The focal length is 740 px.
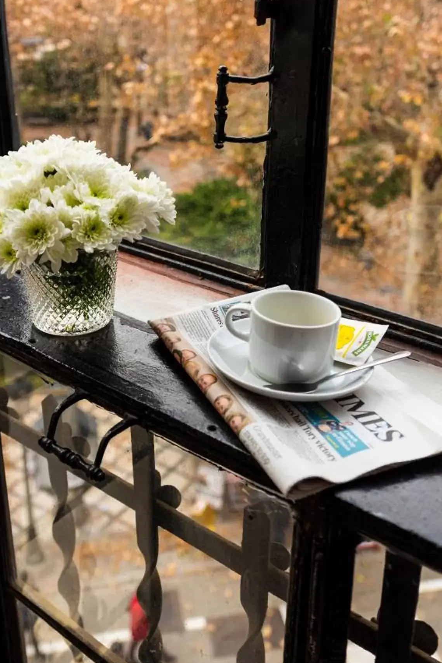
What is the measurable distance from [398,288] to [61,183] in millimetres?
485

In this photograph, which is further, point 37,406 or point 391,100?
point 37,406

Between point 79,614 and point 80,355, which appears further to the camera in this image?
point 79,614

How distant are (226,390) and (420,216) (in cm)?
37

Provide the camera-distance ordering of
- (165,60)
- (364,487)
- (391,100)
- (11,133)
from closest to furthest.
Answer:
(364,487)
(391,100)
(165,60)
(11,133)

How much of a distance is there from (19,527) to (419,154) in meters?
0.93

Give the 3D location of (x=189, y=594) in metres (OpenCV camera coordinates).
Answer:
(-0.05, 0.41, 1.20)

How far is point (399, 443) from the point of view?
80 centimetres

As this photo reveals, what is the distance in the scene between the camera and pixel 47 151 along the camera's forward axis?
975 millimetres

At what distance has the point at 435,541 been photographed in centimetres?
71

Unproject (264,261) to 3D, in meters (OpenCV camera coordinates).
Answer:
(0.07, -0.11, 1.14)

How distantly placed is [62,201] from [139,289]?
0.34 meters

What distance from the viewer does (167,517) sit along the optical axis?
3.74 ft

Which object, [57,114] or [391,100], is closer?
[391,100]

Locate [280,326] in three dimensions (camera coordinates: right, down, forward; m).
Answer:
(0.06, -0.01, 0.81)

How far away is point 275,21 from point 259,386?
0.50m

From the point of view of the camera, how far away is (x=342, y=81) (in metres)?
0.99

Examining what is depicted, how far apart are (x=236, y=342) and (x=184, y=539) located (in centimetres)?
36

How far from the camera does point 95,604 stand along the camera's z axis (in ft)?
4.28

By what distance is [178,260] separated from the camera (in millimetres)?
1283

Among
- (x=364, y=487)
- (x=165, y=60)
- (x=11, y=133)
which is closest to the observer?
(x=364, y=487)

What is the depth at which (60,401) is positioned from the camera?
4.00ft

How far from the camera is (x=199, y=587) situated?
1.20 metres
